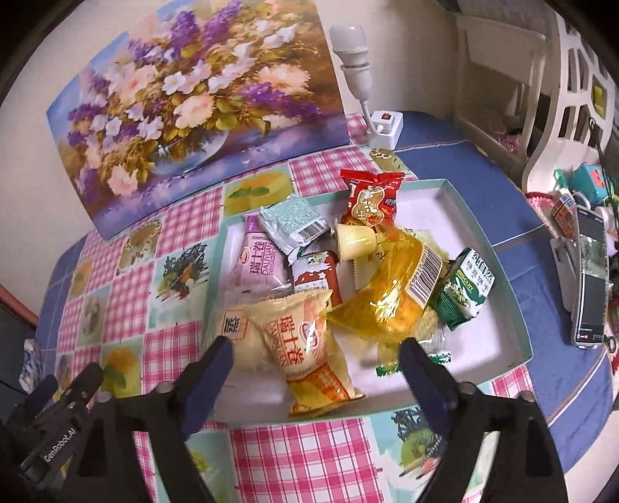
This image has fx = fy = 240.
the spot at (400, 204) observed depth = 27.3 cm
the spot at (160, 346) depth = 23.4 cm
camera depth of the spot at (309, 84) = 29.2 cm
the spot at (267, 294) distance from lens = 22.2 cm
